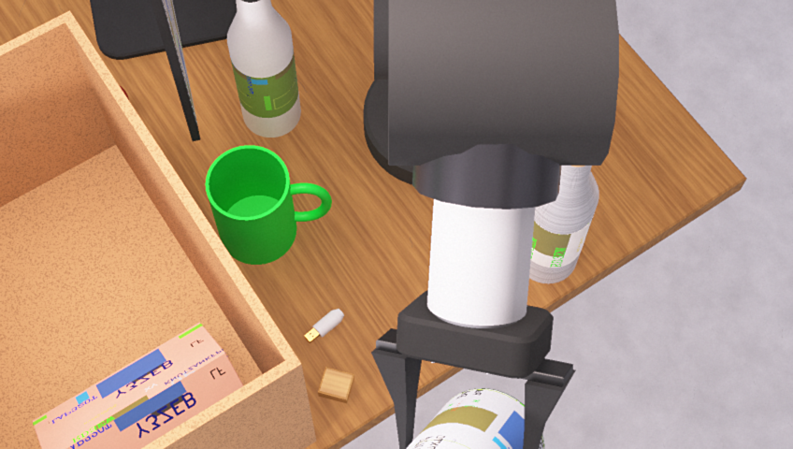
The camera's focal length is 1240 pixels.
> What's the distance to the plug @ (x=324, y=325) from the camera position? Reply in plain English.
I'd say 116.3 cm.
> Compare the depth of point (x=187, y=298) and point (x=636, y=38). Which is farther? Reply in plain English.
Point (x=636, y=38), by depth.
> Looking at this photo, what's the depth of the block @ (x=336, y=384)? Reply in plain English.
The block @ (x=336, y=384) sits about 113.5 cm away.
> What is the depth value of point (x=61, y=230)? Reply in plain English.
It's roughly 121.2 cm from the lens.
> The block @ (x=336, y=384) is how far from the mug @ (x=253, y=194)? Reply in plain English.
That's roughly 21.7 cm.
